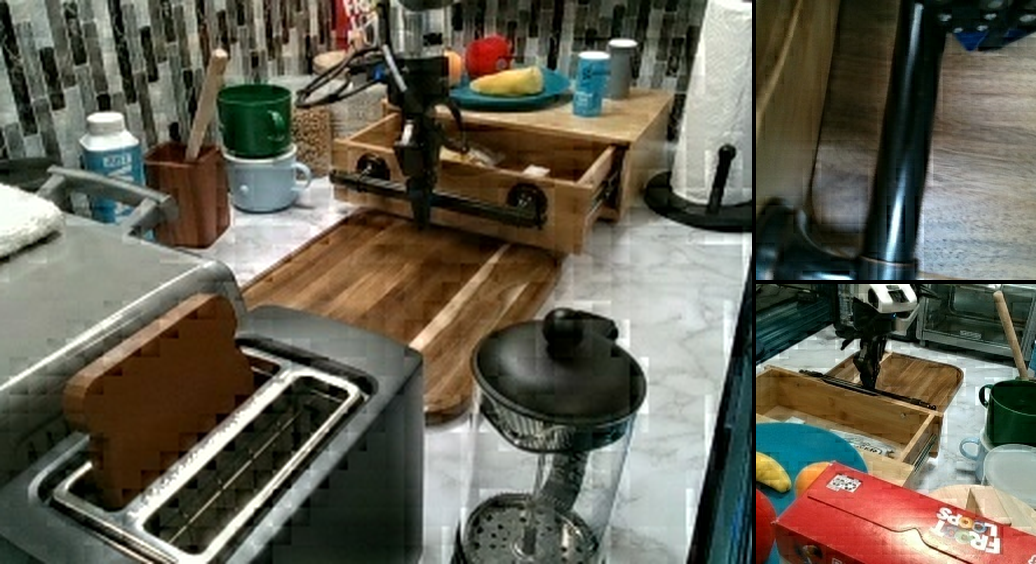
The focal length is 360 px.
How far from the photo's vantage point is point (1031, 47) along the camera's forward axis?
0.223 m

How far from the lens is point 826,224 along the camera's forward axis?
0.206 m

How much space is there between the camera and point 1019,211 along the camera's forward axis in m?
0.209

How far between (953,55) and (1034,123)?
64mm

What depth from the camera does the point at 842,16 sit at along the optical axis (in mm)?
223

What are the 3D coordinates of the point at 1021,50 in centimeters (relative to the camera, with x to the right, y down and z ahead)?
(7.8, -5.6, 22.2)

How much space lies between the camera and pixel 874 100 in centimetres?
21.7

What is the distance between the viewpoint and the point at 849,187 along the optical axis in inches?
8.23

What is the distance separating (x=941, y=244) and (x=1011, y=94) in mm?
99

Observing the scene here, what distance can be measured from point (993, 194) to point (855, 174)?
8.1 centimetres

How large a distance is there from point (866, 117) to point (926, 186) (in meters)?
0.054

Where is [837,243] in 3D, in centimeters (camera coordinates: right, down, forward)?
(-3.3, 5.8, 20.4)

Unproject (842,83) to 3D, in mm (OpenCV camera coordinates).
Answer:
(-32, -34, 217)

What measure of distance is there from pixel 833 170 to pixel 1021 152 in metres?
0.112

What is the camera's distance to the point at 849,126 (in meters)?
0.214

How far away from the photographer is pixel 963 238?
0.207m

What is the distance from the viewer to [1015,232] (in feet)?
0.681
